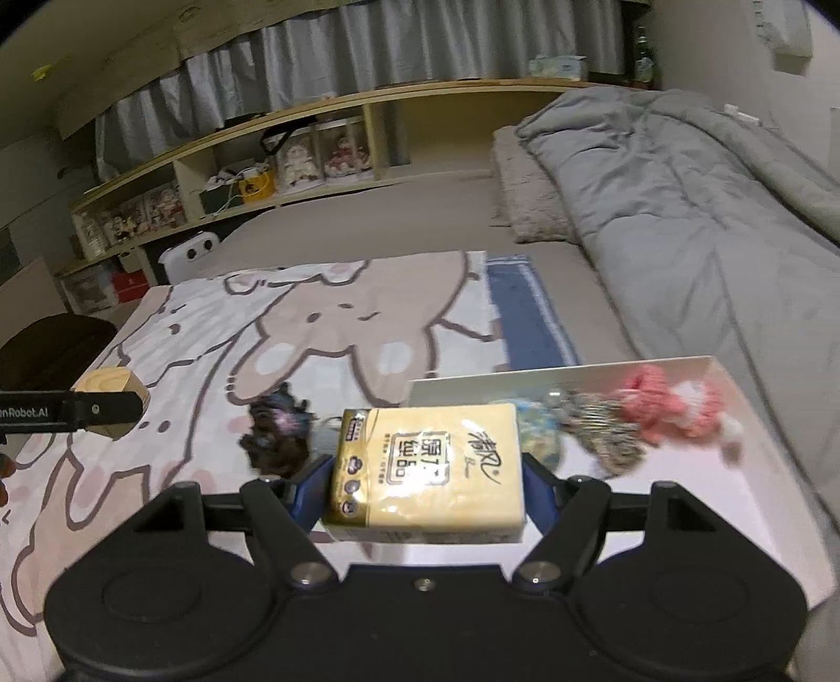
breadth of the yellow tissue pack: 6.0 cm.
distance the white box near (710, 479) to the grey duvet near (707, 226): 36.7 cm.
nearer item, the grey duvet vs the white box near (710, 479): The white box.
